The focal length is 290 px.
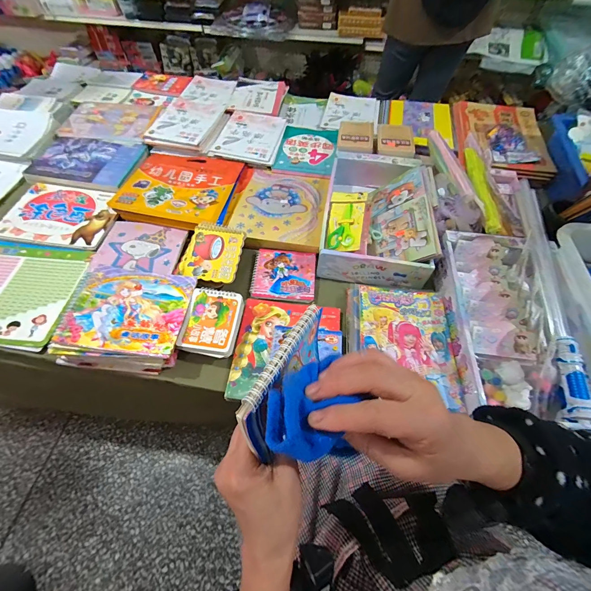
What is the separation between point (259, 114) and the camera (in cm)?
101.6

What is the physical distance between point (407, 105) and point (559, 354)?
1002 millimetres

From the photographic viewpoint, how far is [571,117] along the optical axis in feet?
2.869

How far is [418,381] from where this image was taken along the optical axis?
217 millimetres

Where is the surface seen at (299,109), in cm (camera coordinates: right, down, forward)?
(1.5, -72.6, 114.8)

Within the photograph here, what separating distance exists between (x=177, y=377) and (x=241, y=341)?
144 mm

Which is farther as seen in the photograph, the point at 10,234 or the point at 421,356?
the point at 10,234

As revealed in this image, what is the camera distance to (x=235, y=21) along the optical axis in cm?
149.5

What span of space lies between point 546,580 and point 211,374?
1.706 feet

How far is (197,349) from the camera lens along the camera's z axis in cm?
56.9

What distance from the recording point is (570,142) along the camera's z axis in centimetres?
84.2

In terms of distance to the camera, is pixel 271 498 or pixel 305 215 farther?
pixel 305 215

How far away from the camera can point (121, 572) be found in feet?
2.694

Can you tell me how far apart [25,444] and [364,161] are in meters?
1.427

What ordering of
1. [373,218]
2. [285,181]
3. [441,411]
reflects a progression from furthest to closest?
[285,181] → [373,218] → [441,411]

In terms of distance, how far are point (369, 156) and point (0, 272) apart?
1007mm

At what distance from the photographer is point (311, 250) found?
73.2 centimetres

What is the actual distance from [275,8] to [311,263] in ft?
5.421

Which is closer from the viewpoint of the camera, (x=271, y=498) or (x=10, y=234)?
(x=271, y=498)

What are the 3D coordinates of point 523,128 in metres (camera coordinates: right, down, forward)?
(0.790, -0.576, 1.017)

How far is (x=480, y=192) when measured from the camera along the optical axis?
0.743 metres

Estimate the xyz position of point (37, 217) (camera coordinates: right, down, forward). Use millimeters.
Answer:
(-690, -209, 787)

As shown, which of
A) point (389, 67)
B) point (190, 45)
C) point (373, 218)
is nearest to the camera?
point (373, 218)
